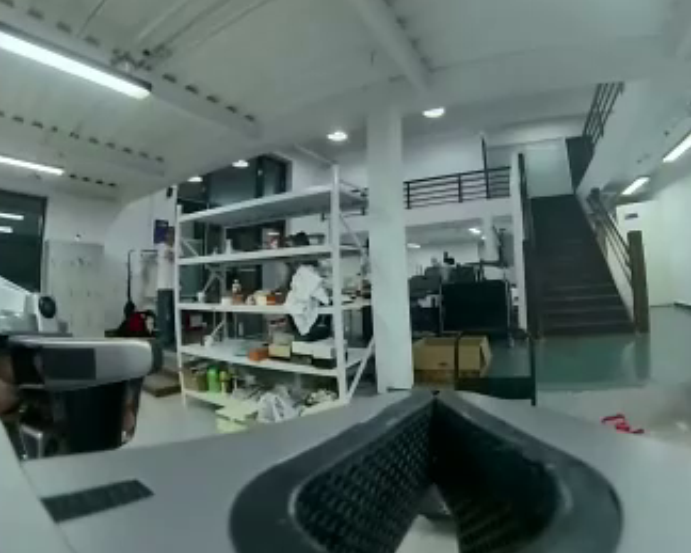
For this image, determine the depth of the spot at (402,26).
about 183cm
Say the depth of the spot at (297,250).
about 240cm
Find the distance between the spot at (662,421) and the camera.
about 148cm
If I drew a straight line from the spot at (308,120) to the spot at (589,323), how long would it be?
about 416cm
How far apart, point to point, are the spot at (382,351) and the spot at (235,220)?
about 198cm
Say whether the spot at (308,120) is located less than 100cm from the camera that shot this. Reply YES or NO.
NO
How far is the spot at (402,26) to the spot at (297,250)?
about 176cm
